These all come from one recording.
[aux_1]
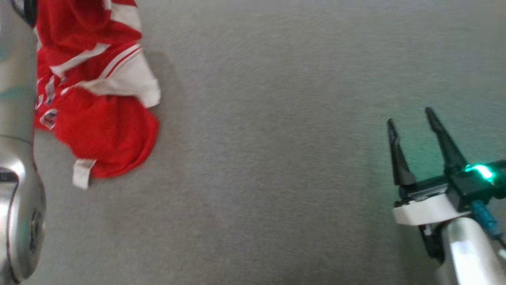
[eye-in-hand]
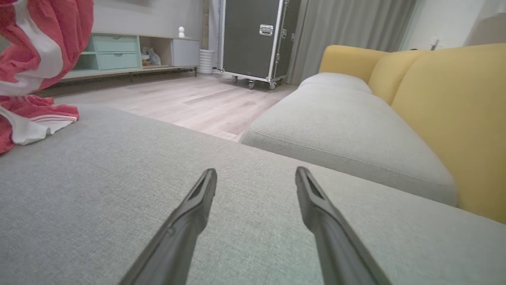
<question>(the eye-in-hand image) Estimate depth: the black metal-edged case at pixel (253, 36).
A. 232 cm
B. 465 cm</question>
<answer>A</answer>
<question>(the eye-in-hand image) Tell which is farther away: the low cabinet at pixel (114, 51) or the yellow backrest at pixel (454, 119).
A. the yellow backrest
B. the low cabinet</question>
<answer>B</answer>
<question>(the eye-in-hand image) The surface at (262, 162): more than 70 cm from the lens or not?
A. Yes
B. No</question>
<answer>B</answer>
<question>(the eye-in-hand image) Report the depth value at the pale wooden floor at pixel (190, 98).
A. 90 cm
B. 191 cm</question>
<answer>B</answer>
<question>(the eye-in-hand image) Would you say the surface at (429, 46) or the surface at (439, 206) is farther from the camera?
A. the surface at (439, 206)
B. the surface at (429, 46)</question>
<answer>B</answer>
